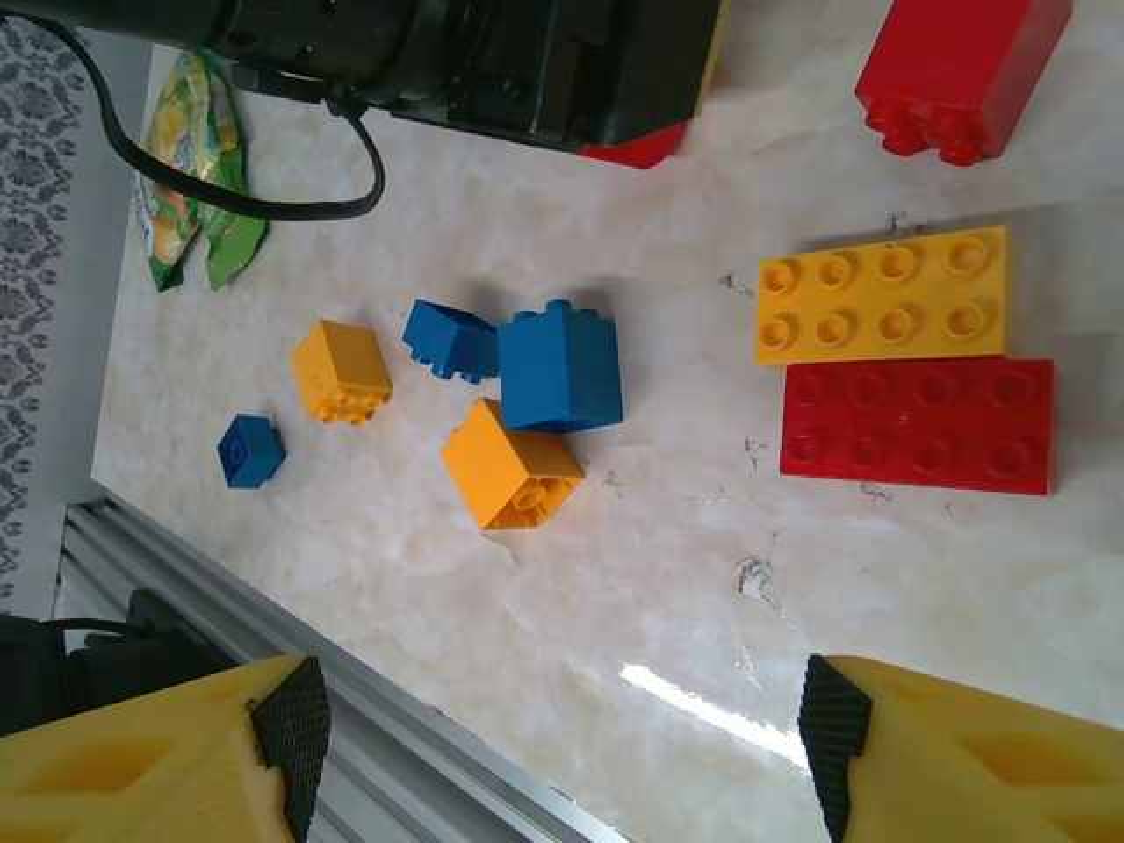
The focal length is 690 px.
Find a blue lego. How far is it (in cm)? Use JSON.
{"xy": [559, 367], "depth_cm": 23.5}
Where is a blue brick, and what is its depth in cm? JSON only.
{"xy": [252, 452], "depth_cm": 39.2}
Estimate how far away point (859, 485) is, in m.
0.200
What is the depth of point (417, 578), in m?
0.323
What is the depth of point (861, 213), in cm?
20.5
